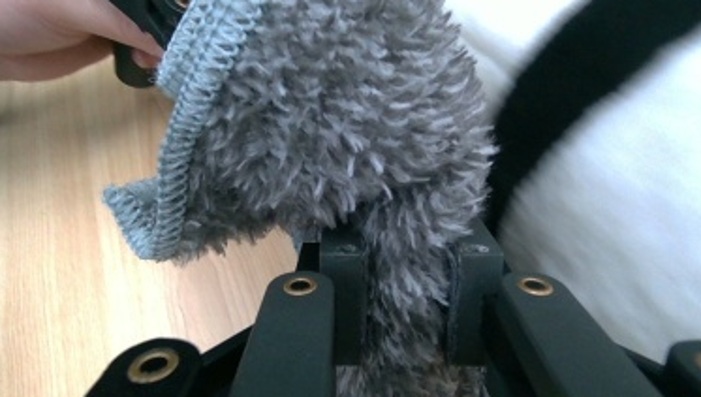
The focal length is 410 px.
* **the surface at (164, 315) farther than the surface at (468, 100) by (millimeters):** 115
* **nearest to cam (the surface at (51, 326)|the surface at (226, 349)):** surface at (226, 349)
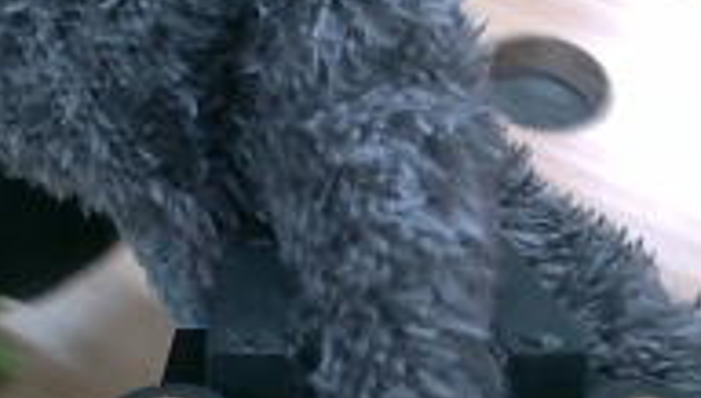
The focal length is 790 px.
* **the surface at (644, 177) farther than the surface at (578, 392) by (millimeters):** 190
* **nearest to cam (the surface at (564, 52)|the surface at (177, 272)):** surface at (177, 272)
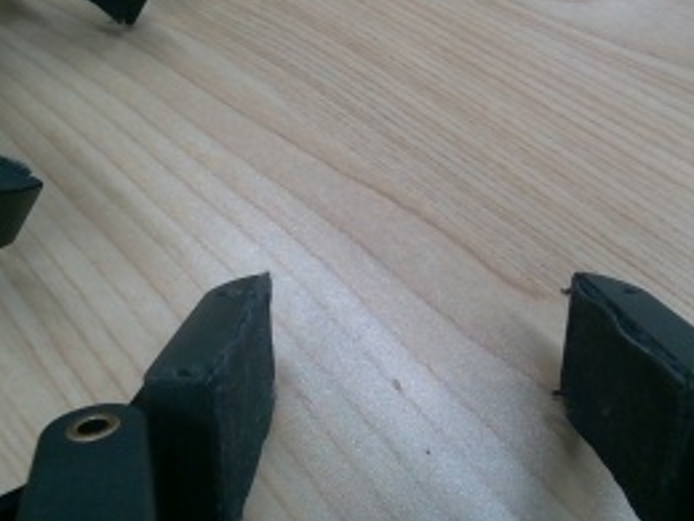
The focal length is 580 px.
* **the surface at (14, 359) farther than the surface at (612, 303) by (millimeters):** 34
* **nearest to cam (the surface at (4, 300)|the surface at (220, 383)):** surface at (220, 383)
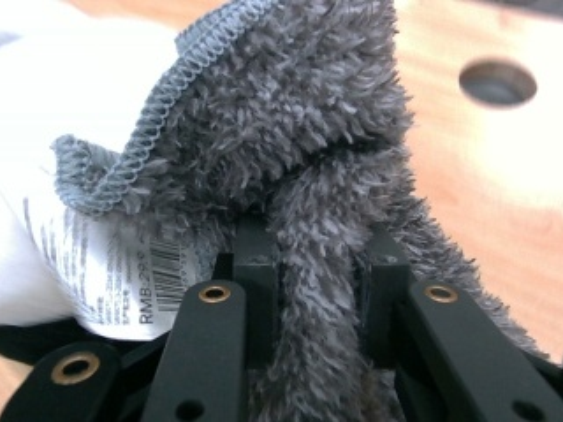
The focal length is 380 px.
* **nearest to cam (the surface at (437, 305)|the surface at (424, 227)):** surface at (437, 305)
